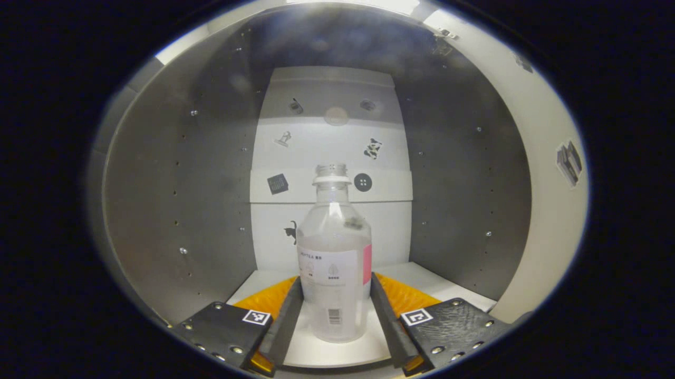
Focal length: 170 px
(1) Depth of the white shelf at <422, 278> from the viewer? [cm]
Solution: 24.8cm
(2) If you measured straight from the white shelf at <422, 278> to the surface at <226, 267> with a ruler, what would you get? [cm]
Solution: 33.7cm
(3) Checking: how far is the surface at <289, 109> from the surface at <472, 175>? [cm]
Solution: 41.2cm
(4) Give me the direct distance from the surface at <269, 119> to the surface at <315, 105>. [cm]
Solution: 12.1cm
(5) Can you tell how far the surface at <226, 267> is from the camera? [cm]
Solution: 18.8cm
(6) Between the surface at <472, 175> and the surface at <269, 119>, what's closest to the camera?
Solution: the surface at <472, 175>
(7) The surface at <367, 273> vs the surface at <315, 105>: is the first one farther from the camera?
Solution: no
